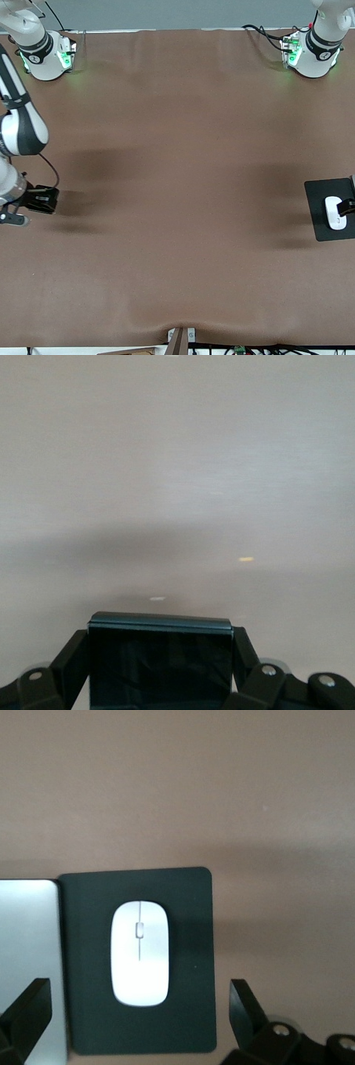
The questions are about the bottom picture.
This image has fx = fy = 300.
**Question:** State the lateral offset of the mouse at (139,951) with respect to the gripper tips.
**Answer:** Left: 0.4in

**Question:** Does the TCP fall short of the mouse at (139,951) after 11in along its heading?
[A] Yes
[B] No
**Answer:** B

